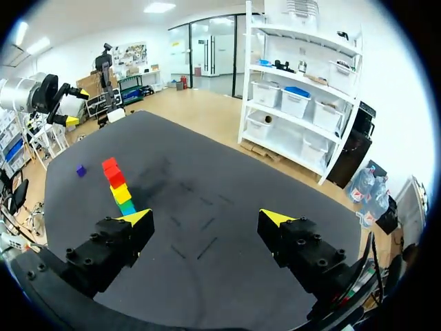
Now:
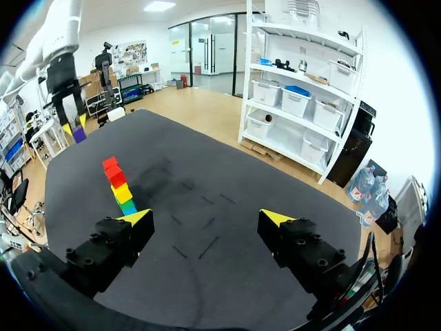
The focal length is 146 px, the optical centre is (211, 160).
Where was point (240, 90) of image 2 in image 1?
[239, 91]
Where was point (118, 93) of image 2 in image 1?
[118, 94]
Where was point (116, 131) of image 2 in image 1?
[115, 132]
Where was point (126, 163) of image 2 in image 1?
[125, 163]
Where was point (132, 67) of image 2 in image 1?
[132, 69]
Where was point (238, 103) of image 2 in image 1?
[238, 105]
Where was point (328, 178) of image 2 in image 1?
[328, 179]
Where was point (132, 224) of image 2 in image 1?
on the gripper
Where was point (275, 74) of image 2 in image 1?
[275, 75]
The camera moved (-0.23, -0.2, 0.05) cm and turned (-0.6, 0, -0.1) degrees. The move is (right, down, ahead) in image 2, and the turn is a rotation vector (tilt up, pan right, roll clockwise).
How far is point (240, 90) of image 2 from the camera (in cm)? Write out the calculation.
Same point in image 1: (239, 91)
Lens distortion: too large to triangulate
Depth by eye ~ 315.3 cm
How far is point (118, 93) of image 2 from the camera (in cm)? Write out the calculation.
Same point in image 1: (118, 94)
Lens distortion: too large to triangulate
Depth by eye ~ 254.7 cm
